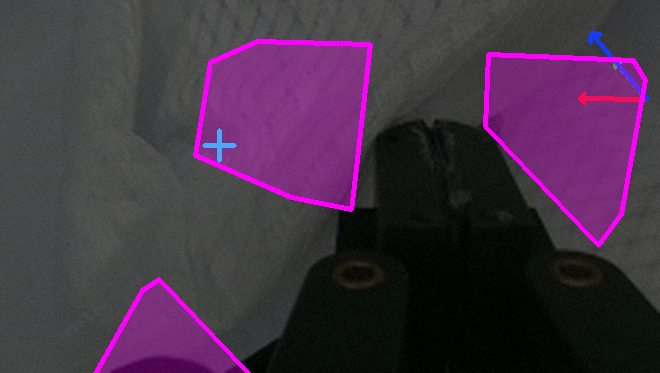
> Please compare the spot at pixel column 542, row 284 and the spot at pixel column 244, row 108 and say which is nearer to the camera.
spot at pixel column 542, row 284
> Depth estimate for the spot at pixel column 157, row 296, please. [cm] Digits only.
14.9
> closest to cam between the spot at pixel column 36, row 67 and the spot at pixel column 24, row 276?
spot at pixel column 24, row 276
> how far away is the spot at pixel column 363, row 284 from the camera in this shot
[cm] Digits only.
7.2
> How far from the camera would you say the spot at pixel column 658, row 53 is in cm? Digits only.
15.7
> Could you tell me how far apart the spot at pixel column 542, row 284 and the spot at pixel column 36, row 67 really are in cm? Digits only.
19.4
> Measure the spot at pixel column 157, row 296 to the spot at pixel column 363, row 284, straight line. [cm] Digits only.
9.0
